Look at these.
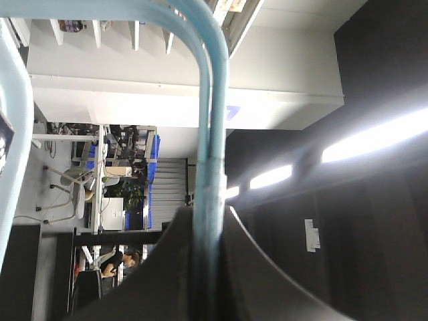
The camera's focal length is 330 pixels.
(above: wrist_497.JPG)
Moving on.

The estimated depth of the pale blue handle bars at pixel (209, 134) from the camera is 0.10 metres.
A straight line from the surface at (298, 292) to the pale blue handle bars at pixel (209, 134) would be 0.05 metres long.
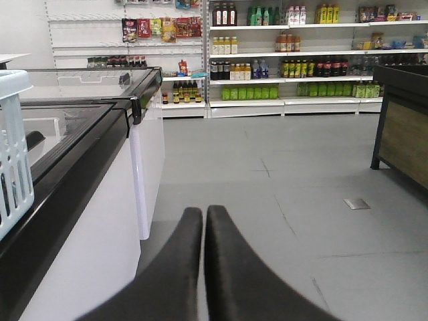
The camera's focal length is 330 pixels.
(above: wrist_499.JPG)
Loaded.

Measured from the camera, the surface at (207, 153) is 2.92 metres away.
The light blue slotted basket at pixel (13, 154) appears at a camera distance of 0.34 metres.
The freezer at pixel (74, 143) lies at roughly 0.63 metres from the camera.
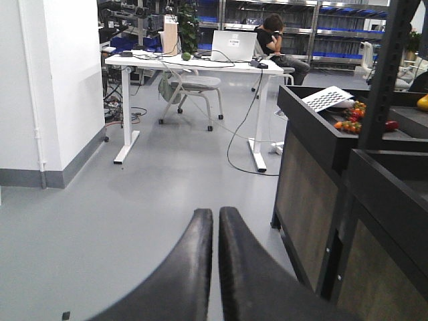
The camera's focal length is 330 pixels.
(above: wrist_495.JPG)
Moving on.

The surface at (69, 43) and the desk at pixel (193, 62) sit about 0.80 metres from each other.
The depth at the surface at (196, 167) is 2.49 metres.
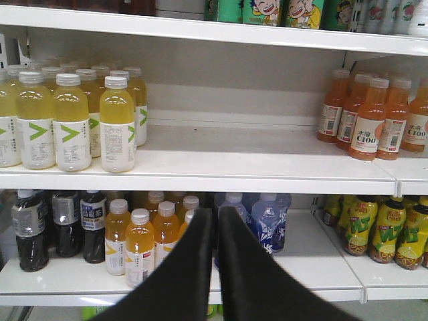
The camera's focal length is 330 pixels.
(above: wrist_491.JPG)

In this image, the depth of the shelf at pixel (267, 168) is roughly 0.75 metres.
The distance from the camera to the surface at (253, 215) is 0.84 metres.
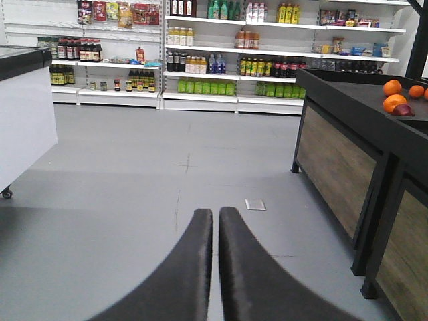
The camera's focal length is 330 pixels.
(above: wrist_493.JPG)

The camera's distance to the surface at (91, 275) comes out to 1.41 metres.
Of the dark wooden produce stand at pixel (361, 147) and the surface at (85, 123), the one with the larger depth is the surface at (85, 123).
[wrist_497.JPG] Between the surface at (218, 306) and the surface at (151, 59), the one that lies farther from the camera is the surface at (151, 59).
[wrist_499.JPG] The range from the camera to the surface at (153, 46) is 4.07 metres.
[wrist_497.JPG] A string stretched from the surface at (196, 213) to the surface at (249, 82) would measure 3.42 metres.
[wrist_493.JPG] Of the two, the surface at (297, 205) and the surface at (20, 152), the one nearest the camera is the surface at (20, 152).
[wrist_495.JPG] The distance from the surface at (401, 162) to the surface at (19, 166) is 2.03 metres.
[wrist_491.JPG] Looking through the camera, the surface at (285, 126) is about 1.01 metres away.
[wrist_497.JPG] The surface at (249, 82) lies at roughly 3.42 metres from the camera.
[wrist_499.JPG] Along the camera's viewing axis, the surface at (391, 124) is 2.28 metres out.
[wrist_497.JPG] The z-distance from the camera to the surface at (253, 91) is 3.41 metres.
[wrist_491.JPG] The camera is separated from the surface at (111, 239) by 0.78 metres.
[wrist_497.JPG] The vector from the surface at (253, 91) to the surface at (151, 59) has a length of 1.07 metres.
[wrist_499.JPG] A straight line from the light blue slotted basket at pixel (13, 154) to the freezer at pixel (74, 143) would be 0.30 metres long.
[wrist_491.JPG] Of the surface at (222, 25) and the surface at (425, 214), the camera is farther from the surface at (425, 214).
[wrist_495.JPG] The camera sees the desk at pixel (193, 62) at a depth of 2.35 metres.
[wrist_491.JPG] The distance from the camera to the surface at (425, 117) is 0.86 metres.
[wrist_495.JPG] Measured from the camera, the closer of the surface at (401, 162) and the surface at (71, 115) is the surface at (401, 162).
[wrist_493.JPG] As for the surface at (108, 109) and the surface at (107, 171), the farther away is the surface at (108, 109).
